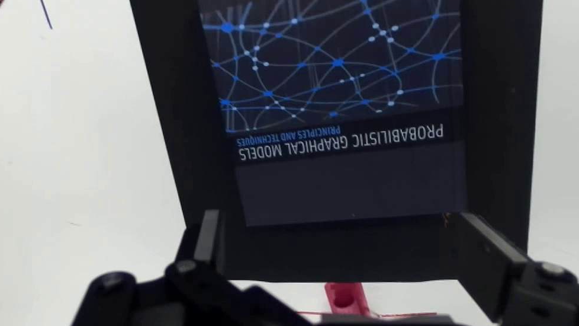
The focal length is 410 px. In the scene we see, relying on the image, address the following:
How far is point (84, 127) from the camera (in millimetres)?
469

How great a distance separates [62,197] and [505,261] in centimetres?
52.9

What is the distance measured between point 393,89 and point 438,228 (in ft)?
0.57

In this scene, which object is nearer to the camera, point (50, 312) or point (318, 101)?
point (318, 101)

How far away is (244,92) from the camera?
0.38 m

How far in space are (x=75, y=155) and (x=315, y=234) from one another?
12.20 inches

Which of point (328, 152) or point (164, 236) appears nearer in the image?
point (328, 152)

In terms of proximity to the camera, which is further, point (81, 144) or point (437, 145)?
point (81, 144)

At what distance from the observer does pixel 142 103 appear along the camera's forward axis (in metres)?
0.45

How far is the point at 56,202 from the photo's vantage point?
514 mm

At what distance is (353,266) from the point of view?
0.47m

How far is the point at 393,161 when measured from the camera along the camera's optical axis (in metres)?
0.37

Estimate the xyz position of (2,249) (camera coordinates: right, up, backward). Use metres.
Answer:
(-0.423, -0.127, -0.558)

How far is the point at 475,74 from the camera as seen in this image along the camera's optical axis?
0.39 m

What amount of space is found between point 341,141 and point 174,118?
192 millimetres

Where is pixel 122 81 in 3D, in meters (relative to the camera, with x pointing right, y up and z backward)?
(-0.187, 0.091, -0.442)

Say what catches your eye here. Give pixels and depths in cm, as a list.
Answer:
- book [339,89]: 36.3 cm

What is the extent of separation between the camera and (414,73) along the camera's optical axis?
1.146ft
